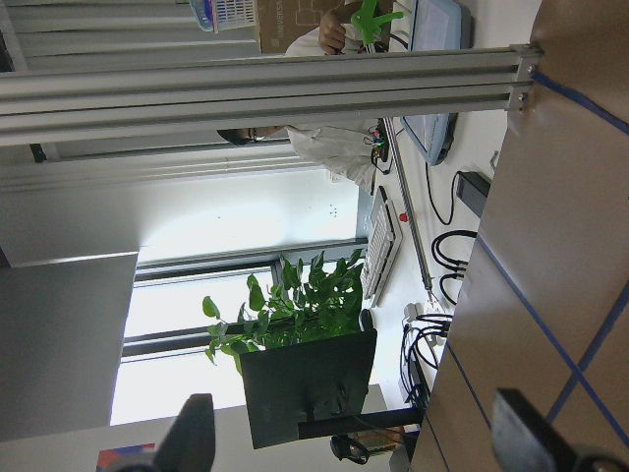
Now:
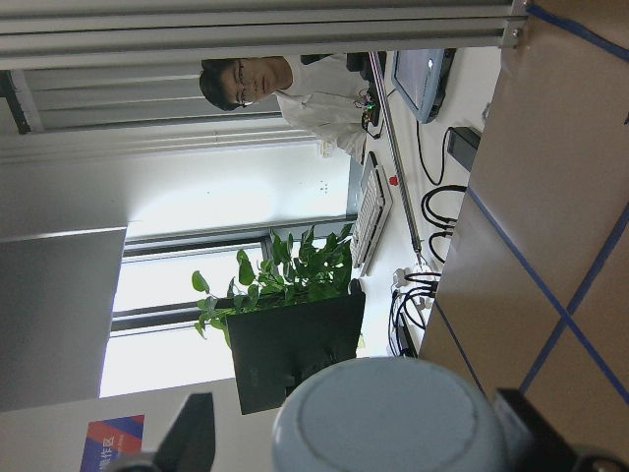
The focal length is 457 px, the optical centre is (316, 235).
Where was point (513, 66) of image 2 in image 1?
[520, 127]
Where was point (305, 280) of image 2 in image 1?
[315, 305]
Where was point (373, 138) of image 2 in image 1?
[383, 173]
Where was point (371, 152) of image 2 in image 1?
[380, 187]
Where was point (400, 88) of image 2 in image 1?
[408, 130]
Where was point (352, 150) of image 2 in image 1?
[361, 182]
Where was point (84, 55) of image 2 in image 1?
[111, 129]
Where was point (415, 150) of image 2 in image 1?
[424, 190]
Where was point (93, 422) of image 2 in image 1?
[104, 450]
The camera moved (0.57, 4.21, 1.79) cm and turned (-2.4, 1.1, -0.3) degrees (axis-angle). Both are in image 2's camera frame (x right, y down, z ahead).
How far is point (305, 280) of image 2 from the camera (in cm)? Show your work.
In image 1: (315, 305)
Lens distortion: small
Without the rotation = (315, 305) rotated by (2.4, -1.1, 0.3) degrees = (306, 286)
Parallax in y = 286 - 280 = 6 px, too small to triangulate
Depth by eye: about 317.4 cm
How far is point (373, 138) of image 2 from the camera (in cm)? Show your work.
In image 1: (383, 173)
Lens distortion: small
Without the rotation = (383, 173) rotated by (2.4, -1.1, 0.3) degrees = (375, 154)
Parallax in y = 154 - 138 = 16 px
Pixels from centre = 154 - 235 = -81 px
Depth = (focal length * move down - pixels from centre * move ahead) / parallax = (457 * 4.21 - (-81) * 1.79) / 16 = (1923.97 - (-144.99)) / 16 = 2068.96 / 16 = 129.3 cm
